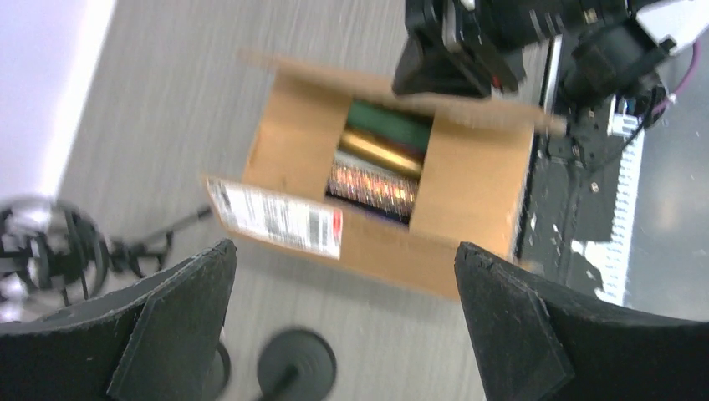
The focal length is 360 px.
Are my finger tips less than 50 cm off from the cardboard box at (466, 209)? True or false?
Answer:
True.
